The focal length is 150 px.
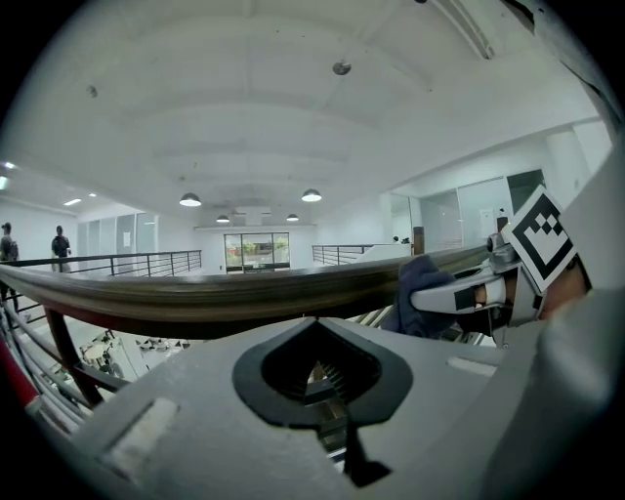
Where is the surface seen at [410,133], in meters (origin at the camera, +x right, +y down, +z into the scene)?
(1.684, -2.004, 1.983)

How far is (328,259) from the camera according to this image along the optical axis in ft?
20.48

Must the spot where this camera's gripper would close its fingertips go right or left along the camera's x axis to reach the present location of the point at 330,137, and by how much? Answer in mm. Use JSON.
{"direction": "right", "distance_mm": 339}

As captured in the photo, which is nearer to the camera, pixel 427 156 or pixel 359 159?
pixel 427 156

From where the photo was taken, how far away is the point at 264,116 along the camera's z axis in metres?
2.32

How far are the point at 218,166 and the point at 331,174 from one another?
3.56 m

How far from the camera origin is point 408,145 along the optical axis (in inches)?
82.50

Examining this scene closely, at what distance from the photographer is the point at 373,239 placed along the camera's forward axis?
3754 millimetres

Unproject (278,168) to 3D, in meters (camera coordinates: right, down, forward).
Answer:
(-1.144, -2.373, 4.175)

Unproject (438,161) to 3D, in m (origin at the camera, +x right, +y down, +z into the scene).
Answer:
(1.847, -1.264, 1.658)

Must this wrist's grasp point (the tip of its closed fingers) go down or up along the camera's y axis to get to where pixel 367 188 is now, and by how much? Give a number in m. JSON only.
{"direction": "up", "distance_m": 1.457}

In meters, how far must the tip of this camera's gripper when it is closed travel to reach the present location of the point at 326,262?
6.38

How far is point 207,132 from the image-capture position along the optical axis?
2334mm

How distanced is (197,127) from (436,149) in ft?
14.76

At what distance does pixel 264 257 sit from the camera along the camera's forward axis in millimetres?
7651

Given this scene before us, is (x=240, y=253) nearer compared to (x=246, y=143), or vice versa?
(x=246, y=143)

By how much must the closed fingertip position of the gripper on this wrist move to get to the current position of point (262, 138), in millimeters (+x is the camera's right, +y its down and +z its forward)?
(-1275, -2584, 2808)

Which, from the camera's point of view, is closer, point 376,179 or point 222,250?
point 376,179

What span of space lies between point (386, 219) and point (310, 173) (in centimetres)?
281.3

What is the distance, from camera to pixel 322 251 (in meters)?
6.73

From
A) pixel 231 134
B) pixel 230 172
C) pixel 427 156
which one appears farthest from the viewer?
pixel 230 172

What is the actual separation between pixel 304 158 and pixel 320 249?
4229mm

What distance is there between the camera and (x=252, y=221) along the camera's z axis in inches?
222.71

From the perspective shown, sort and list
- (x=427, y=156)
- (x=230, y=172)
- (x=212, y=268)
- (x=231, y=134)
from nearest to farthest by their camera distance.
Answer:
1. (x=427, y=156)
2. (x=231, y=134)
3. (x=230, y=172)
4. (x=212, y=268)

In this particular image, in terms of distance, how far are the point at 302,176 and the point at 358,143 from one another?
2150mm

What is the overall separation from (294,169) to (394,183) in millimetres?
3009

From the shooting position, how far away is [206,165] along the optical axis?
132.54 inches
